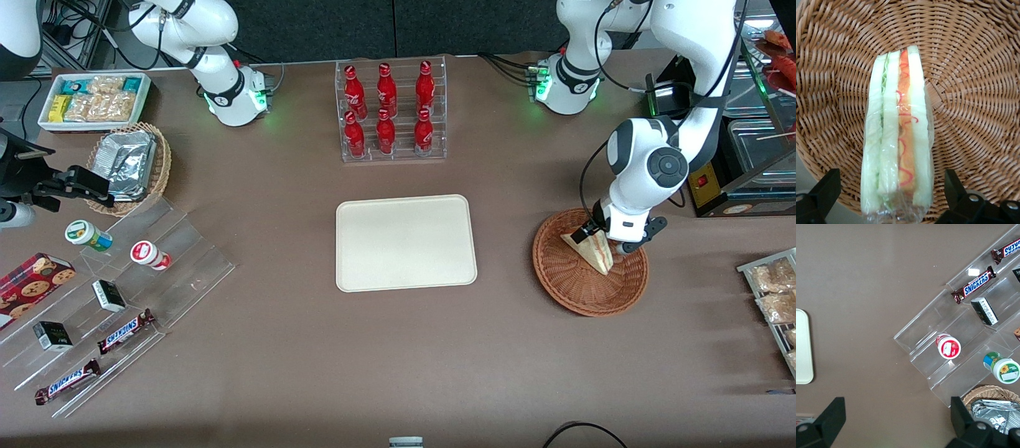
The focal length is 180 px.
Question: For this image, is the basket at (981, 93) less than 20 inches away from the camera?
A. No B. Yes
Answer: B

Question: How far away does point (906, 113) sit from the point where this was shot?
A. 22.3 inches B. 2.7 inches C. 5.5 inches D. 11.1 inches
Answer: C

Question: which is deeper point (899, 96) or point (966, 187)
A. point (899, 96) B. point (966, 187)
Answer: B

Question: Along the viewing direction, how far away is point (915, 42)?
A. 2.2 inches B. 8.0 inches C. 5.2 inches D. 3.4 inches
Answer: B

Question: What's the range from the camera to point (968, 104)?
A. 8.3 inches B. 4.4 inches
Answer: A

